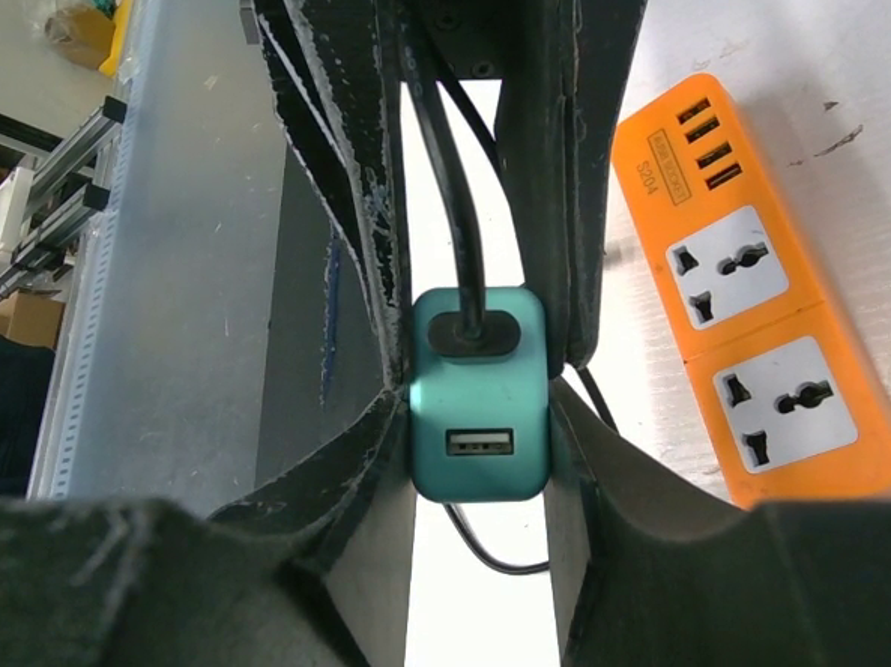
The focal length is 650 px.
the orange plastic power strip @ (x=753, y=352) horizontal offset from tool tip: right: 87 mm
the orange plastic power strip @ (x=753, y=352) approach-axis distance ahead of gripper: 36 mm
